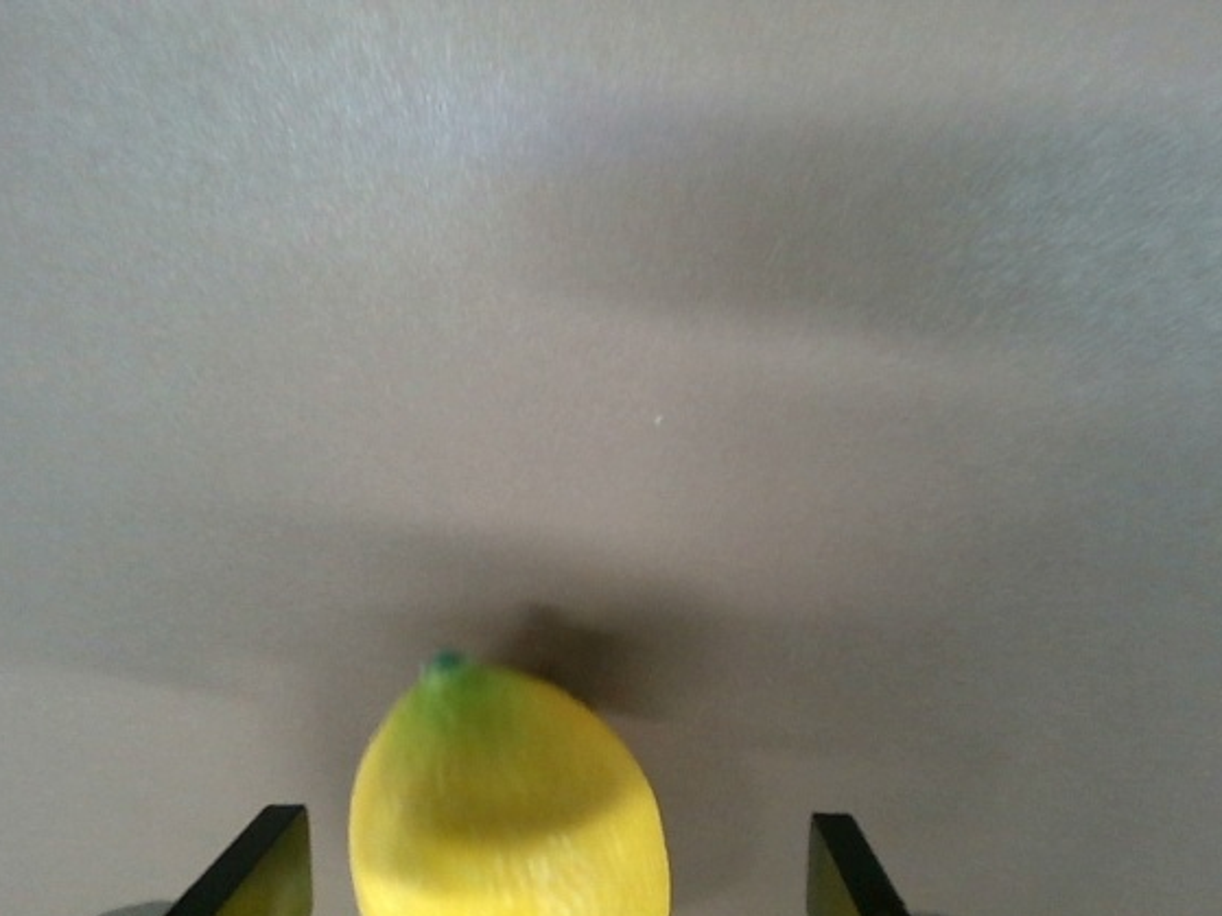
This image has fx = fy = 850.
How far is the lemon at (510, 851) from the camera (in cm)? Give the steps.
Real span ~ 5.4 cm
Opposite edges: (350, 851), (665, 851)
Apparent span = 665 - 350 = 315 px
Depth = focal length * real span / apparent span = 850 * 5.4 / 315 = 14.6 cm
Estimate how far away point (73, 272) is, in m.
0.16
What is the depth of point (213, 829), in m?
0.21
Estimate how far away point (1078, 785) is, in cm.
18.2
